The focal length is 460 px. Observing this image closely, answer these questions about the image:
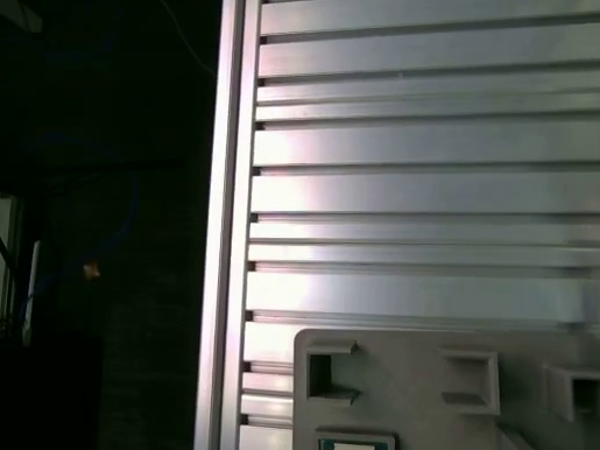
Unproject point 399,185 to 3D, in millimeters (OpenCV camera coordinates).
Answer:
(76, -30, 353)

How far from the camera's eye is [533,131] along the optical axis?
1.150ft

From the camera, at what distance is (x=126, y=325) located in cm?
133.6

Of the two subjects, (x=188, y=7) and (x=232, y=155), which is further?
(x=188, y=7)

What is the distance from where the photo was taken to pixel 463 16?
0.355 meters

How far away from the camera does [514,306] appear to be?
344 millimetres

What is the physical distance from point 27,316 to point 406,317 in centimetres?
132.5

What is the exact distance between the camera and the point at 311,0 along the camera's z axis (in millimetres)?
363

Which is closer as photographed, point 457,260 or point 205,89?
point 457,260

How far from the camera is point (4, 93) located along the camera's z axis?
142.5 cm

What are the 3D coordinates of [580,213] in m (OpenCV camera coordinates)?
(0.213, -0.008, 0.344)

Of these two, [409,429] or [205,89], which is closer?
[409,429]

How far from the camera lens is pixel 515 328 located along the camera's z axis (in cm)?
34.2

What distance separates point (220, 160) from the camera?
0.362 metres

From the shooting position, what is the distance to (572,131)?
0.347 meters

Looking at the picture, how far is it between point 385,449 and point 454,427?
0.055 metres

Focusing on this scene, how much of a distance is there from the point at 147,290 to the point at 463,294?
3.766 feet

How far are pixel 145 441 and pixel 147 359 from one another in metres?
0.231

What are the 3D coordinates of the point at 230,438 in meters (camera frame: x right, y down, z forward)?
(-0.051, 0.158, 0.340)

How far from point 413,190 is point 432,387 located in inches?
5.87

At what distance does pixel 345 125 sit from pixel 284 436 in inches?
9.47
